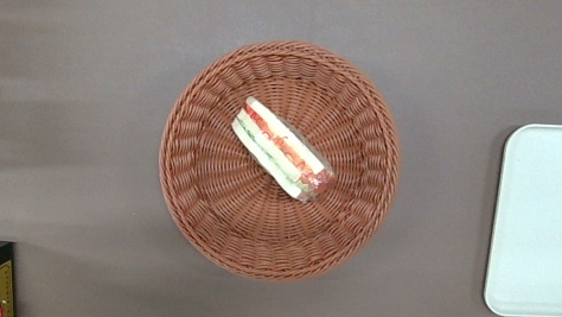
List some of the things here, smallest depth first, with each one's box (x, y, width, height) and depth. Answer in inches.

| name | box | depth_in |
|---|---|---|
| wrapped sandwich | [232, 97, 104, 105] | 19.6 |
| brown wicker basket | [160, 42, 240, 238] | 24.4 |

